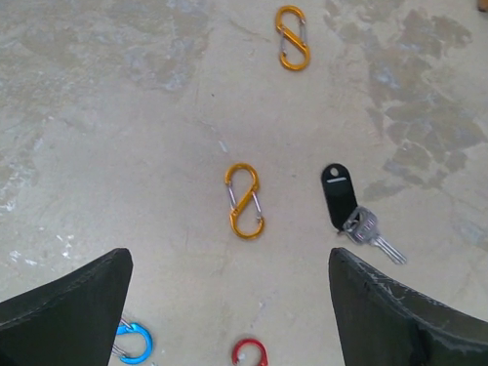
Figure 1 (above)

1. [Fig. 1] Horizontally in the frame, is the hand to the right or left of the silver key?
left
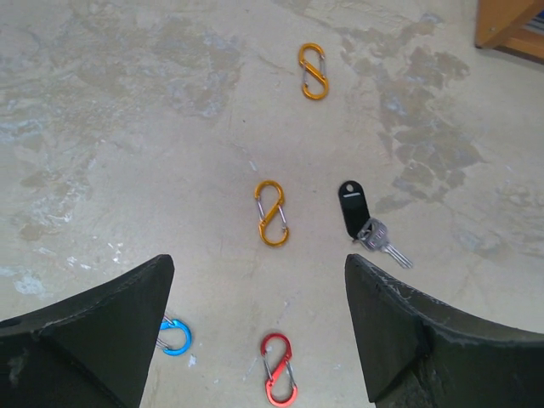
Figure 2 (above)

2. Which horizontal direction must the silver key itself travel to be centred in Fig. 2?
left
